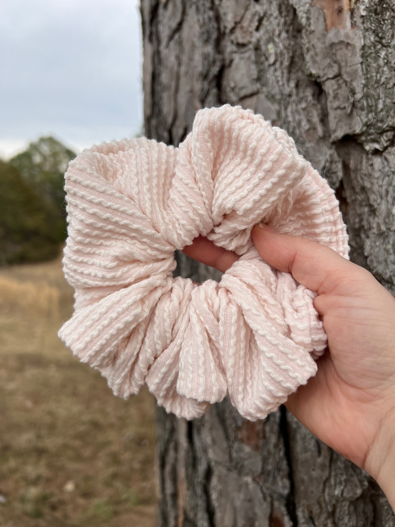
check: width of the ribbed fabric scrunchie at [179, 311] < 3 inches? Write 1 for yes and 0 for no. 0
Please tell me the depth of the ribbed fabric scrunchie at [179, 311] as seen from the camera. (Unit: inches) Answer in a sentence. The camera is separated from the ribbed fabric scrunchie at [179, 311] by 9.0 inches.
